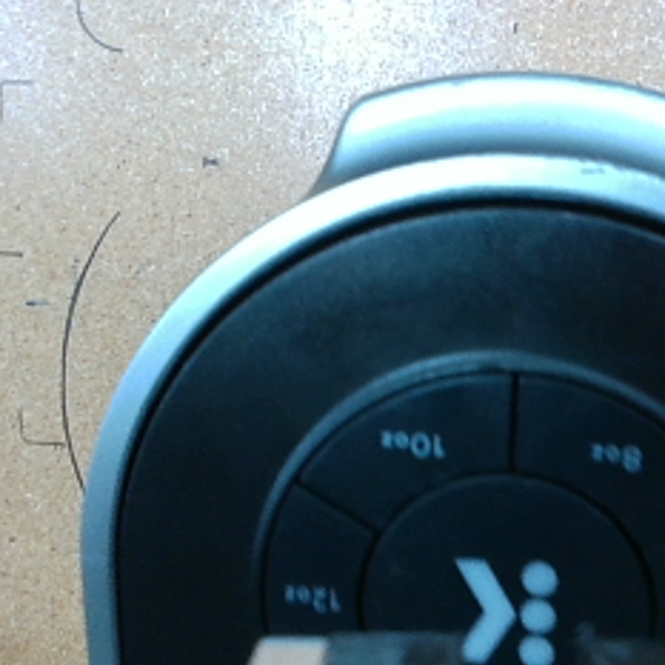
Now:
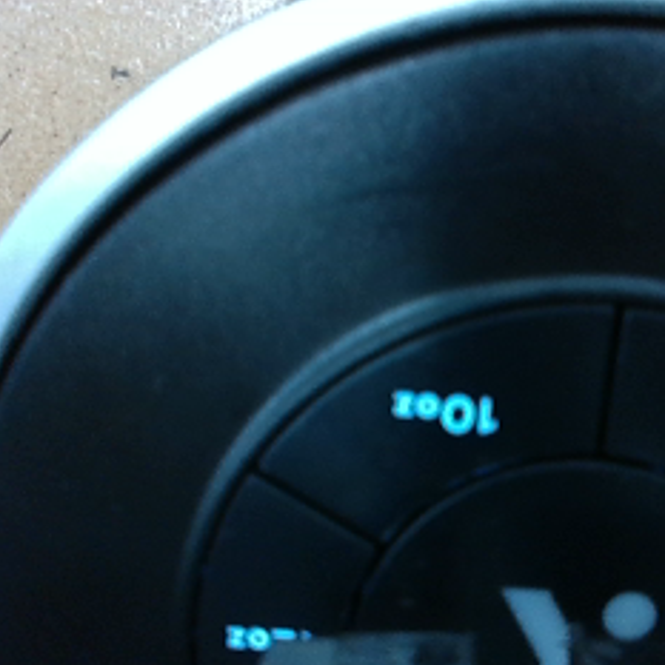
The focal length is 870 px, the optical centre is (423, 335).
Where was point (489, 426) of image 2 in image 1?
[440, 453]
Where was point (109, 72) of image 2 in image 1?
[201, 161]
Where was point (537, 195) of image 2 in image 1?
[461, 307]
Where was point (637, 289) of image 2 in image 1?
[527, 363]
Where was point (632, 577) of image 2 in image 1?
[539, 551]
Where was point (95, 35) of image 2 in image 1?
[189, 130]
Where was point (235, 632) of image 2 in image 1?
[290, 590]
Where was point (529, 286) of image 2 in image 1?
[460, 362]
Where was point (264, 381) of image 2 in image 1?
[300, 424]
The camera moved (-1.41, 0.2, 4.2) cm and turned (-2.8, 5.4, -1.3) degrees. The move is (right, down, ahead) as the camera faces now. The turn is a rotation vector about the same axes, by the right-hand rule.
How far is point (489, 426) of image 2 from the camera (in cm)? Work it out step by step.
Same point in image 1: (440, 453)
Lens distortion: small
With the camera's turn undone = (440, 453) rotated by (2.8, -5.4, 1.3) degrees = (356, 410)
Disparity in x = 356 − 489 = -133 px
Pixels from centre = 356 − 423 = -67 px
Depth = (focal length × move right − pixels from centre × move ahead) ÷ disparity = (870 × (-1.41) − (-67) × 4.2) ÷ (-133) = (-1226.7 − (-281.4)) ÷ (-133) = -945.3 ÷ (-133) = 7.1 cm
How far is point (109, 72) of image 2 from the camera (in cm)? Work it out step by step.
Same point in image 1: (201, 161)
Lens distortion: small
With the camera's turn undone = (201, 161) rotated by (2.8, -5.4, 1.3) degrees = (113, 104)
Disparity in y = 104 − 72 = 32 px
Pixels from centre = 104 − 335 = -231 px
Depth = (focal length × move down − pixels from centre × move ahead) ÷ disparity = (870 × 0.2 − (-231) × 4.2) ÷ 32 = (174 − (-970.2)) ÷ 32 = 1144.2 ÷ 32 = 35.8 cm
